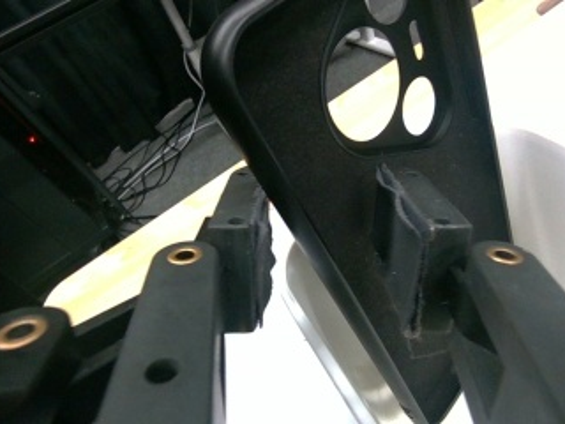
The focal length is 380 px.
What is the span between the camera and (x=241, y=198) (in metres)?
0.093

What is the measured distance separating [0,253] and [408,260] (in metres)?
1.373

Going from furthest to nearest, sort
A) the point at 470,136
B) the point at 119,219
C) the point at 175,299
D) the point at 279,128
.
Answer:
the point at 119,219 → the point at 470,136 → the point at 279,128 → the point at 175,299

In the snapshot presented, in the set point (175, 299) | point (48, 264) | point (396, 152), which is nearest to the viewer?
point (175, 299)

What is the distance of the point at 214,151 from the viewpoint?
167.6 centimetres

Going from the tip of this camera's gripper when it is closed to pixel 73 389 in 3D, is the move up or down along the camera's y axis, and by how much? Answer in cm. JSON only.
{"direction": "down", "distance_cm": 2.6}

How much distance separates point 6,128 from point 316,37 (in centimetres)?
127.1

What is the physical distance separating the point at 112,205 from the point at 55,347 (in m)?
1.471

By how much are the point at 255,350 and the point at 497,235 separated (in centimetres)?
13.7

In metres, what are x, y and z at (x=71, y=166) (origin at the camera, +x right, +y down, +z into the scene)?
(-0.677, -0.145, 1.256)

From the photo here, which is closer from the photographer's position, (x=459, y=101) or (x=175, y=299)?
(x=175, y=299)

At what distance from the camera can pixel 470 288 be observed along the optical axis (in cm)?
7.1

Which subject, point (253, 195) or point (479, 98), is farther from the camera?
point (479, 98)

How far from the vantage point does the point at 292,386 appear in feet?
0.630

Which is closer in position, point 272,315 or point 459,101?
point 459,101

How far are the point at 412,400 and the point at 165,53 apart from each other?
6.424 feet

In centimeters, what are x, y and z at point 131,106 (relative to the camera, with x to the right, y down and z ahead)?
(-71.3, -49.8, 184.1)

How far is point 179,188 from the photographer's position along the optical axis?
1587mm

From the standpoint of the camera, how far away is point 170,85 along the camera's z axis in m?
1.931

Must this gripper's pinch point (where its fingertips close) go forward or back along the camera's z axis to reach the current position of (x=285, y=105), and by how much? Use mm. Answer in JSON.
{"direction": "back", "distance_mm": 19}

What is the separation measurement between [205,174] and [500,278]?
5.140 feet

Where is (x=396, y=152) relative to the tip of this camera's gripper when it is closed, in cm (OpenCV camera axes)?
(1.9, -2.0, 0.1)

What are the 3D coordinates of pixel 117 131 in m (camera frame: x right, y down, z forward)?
(-0.783, -0.383, 1.851)

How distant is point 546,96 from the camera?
0.263 metres

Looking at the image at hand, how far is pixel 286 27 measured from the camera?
0.292 feet

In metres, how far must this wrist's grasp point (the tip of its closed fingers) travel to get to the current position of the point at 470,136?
0.064

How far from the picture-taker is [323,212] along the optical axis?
100 mm
